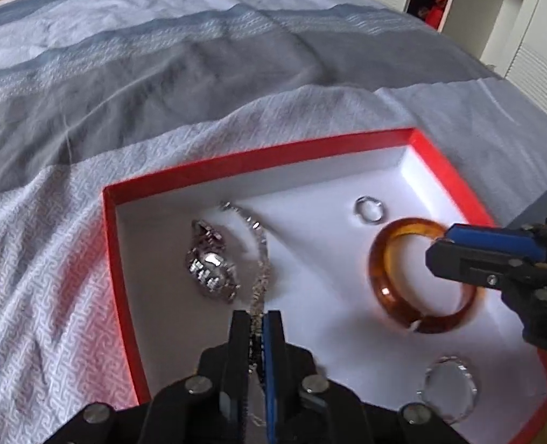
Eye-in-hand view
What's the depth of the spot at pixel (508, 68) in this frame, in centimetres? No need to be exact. 88 cm
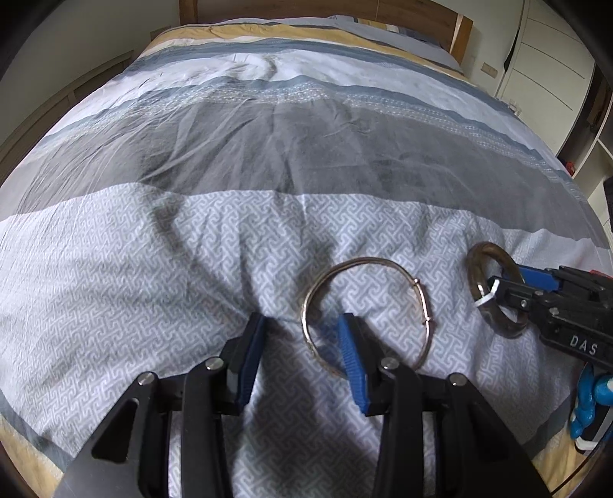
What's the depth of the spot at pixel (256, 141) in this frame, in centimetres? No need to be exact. 17 cm
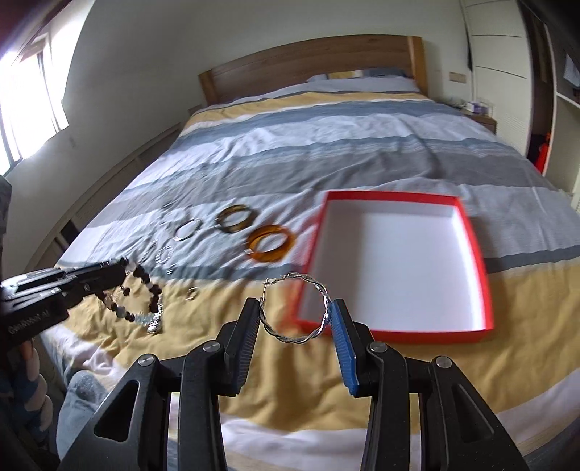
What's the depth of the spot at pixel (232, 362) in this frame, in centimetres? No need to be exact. 7 cm
